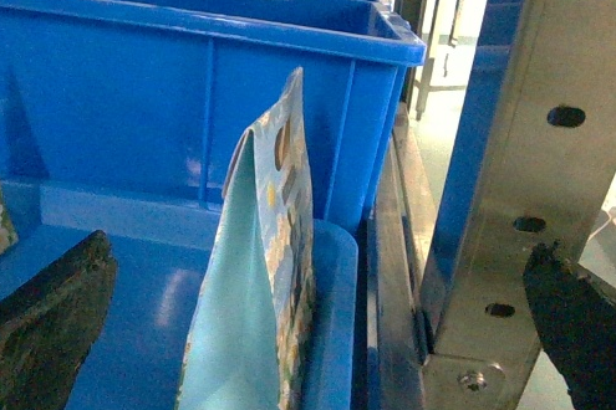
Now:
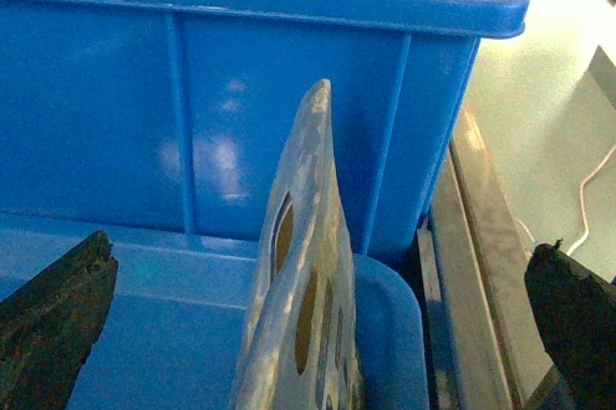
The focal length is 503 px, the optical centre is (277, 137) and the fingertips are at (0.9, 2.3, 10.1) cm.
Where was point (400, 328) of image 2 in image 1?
[342, 258]
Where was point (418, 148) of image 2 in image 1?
[363, 140]
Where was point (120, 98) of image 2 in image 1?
[167, 98]
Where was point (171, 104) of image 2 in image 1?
[202, 104]
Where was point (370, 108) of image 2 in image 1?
[331, 109]
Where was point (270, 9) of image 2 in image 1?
[272, 40]
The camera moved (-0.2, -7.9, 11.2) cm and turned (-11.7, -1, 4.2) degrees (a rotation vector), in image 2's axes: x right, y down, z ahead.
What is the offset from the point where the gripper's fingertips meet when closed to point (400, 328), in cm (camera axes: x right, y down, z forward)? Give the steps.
Same point in image 1: (342, 258)
Lens distortion: small
With the camera's turn undone = (342, 258) rotated by (11.7, 1, -4.2) degrees = (354, 148)
Disparity in y = 148 - 328 = -180 px
Pixels from centre = 148 - 137 = 11 px
Depth = (focal length × move down - pixels from centre × move ahead) / disparity = (503 × (-7.9) - 11 × 11.2) / (-180) = (-3973.7 - 123.2) / (-180) = -4096.9 / (-180) = 22.8 cm
Right of the camera = (x - centre x) × depth / focal length = (400 - 277) × 22.8 / 503 = 5.6 cm
Down from the camera = (y - centre y) × depth / focal length = (328 - 137) × 22.8 / 503 = 8.7 cm
From the fingertips = (right, down, depth) - fingertips = (5.6, 8.7, 22.8) - (0.9, 2.3, 10.1) = (4.7, 6.4, 12.7) cm
If I closed now, would that point be between the fingertips? no
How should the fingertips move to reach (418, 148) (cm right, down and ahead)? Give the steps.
Same point in image 1: (363, 140)
Lens distortion: small
With the camera's turn undone = (363, 140) rotated by (11.7, 1, -4.2) degrees = (370, 29)
Disparity in y = 29 - 148 = -119 px
Pixels from centre = 29 - 137 = -108 px
Depth = (focal length × move down - pixels from centre × move ahead) / disparity = (503 × (-7.9) - (-108) × 11.2) / (-119) = (-3973.7 - (-1209.6)) / (-119) = -2764.1 / (-119) = 23.2 cm
Right of the camera = (x - centre x) × depth / focal length = (418 - 277) × 23.2 / 503 = 6.5 cm
Down from the camera = (y - centre y) × depth / focal length = (148 - 137) × 23.2 / 503 = 0.5 cm
From the fingertips = (right, down, depth) - fingertips = (6.5, 0.5, 23.2) - (0.9, 2.3, 10.1) = (5.6, -1.8, 13.1) cm
If I closed now, would that point be between the fingertips? no
